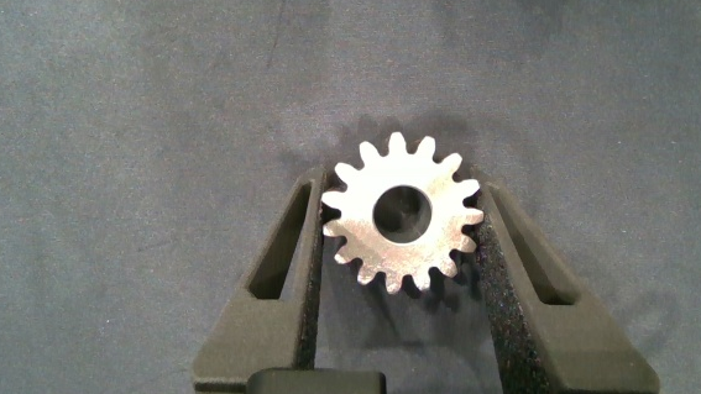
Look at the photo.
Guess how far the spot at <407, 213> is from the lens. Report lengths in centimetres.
It's about 12.8 centimetres away.
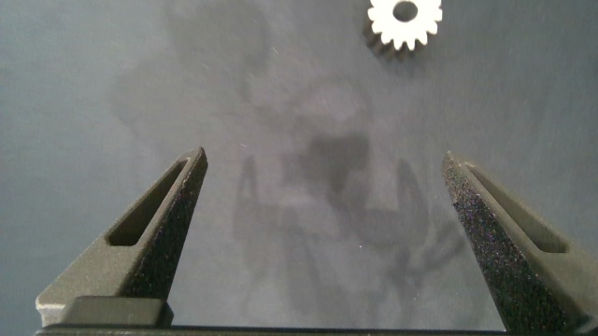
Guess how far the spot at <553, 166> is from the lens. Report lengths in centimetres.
It's about 20.3 centimetres away.
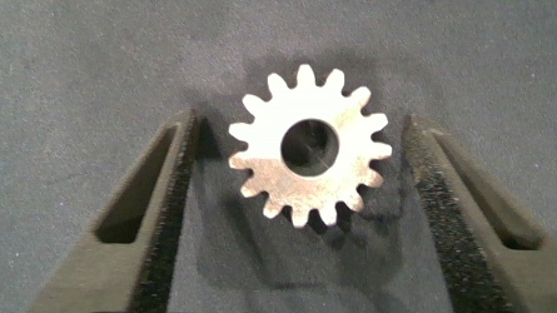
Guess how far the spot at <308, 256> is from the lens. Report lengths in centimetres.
It's about 13.7 centimetres away.
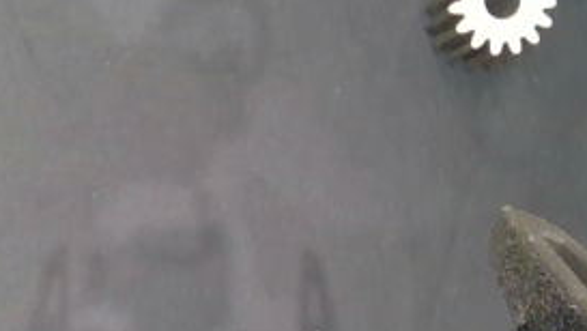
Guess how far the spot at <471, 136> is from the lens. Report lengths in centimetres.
It's about 32.4 centimetres away.
